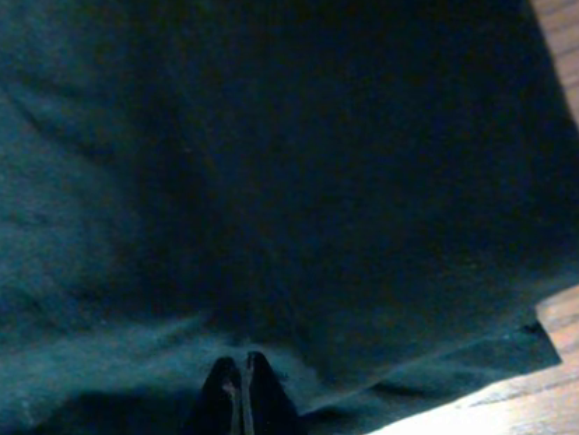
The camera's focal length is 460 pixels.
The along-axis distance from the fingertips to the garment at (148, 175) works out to 24 mm.
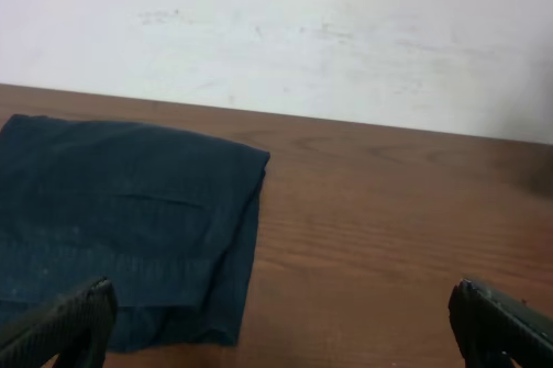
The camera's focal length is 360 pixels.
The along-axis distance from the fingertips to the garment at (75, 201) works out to 182 mm.
